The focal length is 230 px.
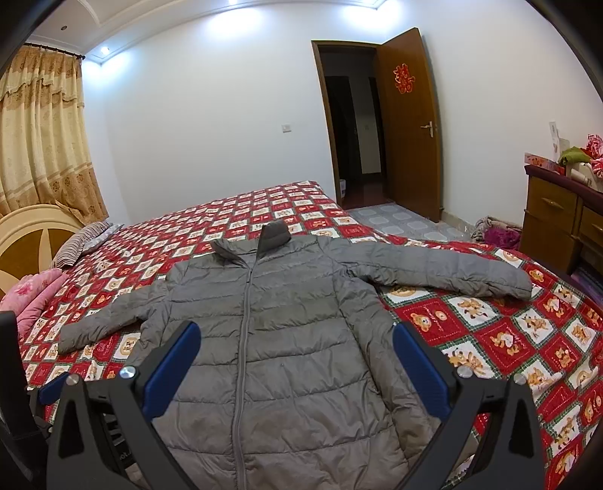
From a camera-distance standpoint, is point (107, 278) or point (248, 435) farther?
point (107, 278)

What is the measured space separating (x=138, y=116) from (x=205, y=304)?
7.790 feet

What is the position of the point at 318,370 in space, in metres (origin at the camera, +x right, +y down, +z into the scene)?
(0.027, 0.122, 0.227)

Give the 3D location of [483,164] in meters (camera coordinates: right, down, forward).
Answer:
(1.513, -0.732, 1.277)

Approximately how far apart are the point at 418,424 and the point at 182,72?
8.880 ft

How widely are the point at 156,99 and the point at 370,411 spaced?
2637 mm

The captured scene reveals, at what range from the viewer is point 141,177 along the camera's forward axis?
1876 millimetres

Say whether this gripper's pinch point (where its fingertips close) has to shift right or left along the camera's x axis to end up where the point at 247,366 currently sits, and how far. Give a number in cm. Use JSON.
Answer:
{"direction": "left", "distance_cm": 5.7}

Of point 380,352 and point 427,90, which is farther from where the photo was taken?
point 427,90

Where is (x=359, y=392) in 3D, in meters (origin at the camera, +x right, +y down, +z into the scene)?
(0.063, 0.131, 0.191)

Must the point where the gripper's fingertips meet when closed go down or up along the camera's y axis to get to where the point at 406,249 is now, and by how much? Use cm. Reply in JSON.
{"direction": "up", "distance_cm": 5.0}

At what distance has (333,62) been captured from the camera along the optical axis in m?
2.209

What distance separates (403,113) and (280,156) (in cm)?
148.2

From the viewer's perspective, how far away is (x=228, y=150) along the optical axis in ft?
6.593

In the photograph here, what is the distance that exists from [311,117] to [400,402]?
8.003 feet

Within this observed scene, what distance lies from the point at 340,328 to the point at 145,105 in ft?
8.436

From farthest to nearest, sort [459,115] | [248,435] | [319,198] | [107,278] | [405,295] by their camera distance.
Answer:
1. [459,115]
2. [319,198]
3. [107,278]
4. [405,295]
5. [248,435]

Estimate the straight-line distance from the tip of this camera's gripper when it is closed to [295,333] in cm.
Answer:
17.8

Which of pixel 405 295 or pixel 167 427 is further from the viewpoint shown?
pixel 405 295

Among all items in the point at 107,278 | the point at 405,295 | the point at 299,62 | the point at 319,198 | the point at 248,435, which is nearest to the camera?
the point at 248,435

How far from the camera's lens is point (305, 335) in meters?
0.287

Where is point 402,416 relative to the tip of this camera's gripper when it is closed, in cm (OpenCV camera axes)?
(9.5, 10.4, 2.3)

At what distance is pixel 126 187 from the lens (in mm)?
1861

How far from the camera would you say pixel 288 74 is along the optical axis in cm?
180.7

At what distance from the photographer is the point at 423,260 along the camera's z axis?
1.183 feet

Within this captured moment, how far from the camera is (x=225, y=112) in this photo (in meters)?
1.851

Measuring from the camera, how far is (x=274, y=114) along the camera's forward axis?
196.5cm
